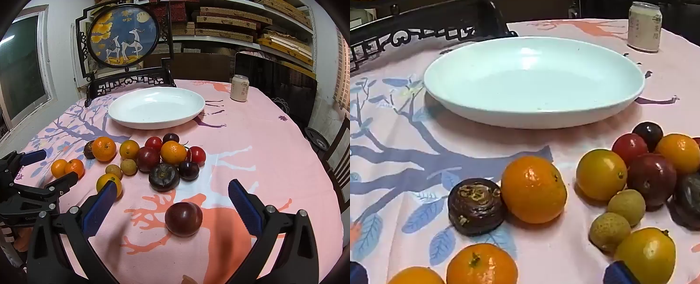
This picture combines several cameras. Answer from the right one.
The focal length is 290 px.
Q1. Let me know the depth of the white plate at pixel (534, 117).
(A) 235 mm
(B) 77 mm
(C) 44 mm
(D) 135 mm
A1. A

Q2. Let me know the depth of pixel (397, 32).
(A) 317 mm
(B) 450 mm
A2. B

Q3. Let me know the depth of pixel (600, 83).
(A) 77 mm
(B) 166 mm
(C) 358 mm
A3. C

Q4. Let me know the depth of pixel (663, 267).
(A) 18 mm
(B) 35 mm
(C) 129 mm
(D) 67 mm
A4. C

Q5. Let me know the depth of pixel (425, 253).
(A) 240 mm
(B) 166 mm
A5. B

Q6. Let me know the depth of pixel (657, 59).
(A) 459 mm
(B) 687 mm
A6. A

